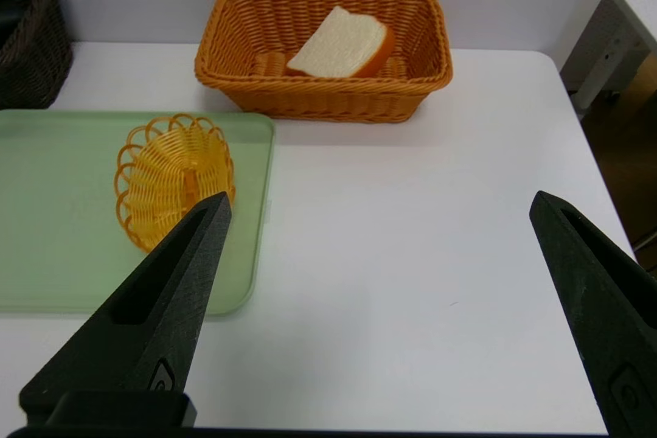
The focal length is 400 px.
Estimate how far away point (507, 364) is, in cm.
36.0
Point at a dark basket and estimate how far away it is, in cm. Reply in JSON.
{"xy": [13, 78], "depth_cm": 46.1}
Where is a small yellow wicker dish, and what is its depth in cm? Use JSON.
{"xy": [175, 165], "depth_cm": 45.6}
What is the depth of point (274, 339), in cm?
37.0
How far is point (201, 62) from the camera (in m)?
0.443
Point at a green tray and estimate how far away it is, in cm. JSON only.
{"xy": [45, 254], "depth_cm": 41.1}
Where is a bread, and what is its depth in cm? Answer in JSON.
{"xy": [345, 50], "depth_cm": 47.3}
